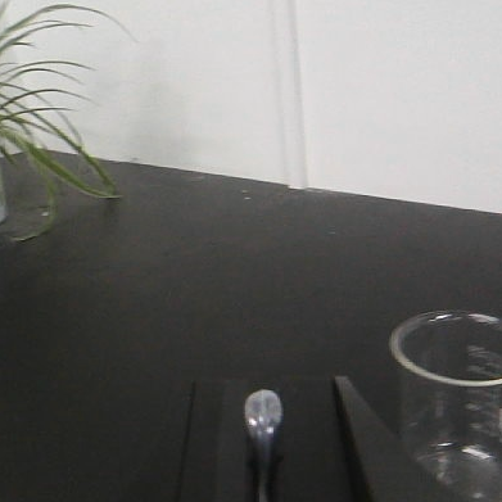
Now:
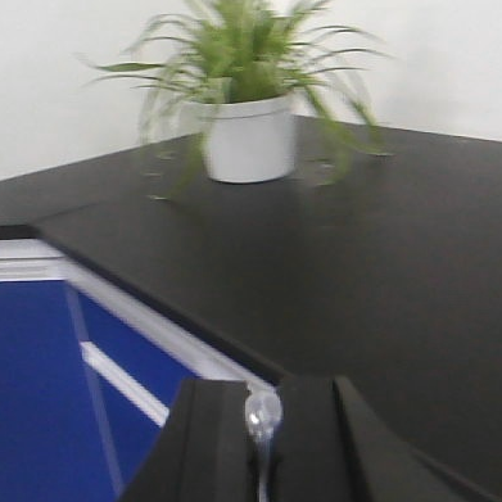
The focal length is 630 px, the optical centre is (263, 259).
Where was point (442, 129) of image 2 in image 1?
[184, 165]
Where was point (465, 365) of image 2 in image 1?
[41, 474]
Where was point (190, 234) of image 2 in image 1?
out of view
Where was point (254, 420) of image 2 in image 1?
moved
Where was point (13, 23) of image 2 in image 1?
out of view
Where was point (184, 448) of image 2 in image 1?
on the gripper
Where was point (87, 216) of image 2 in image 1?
out of view
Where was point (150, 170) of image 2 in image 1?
out of view
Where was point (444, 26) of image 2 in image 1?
[168, 60]
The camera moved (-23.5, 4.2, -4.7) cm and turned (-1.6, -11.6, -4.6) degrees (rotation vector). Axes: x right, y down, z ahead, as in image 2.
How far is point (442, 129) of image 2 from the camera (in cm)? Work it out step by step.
Match in image 1: (184, 165)
Lens distortion: small
With the camera's turn undone = (184, 165) rotated by (1.6, 11.6, 4.6) degrees = (320, 146)
Disparity in x = 320 - 442 = -122 px
Pixels from centre = 320 - 263 = 57 px
Depth = (focal length · move right - pixels from centre · move ahead) / disparity = (630 · (-23.5) - 57 · (-4.7)) / (-122) = (-14805 - (-267.9)) / (-122) = -14537.1 / (-122) = 119.2 cm
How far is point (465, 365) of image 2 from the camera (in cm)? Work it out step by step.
Match in image 1: (41, 474)
Lens distortion: small
With the camera's turn undone = (41, 474) rotated by (1.6, 11.6, 4.6) degrees = (163, 432)
Disparity in x = 163 - 465 = -302 px
Pixels from centre = 163 - 263 = -100 px
Depth = (focal length · move right - pixels from centre · move ahead) / disparity = (630 · (-23.5) - (-100) · (-4.7)) / (-302) = (-14805 - 470) / (-302) = -15275 / (-302) = 50.6 cm
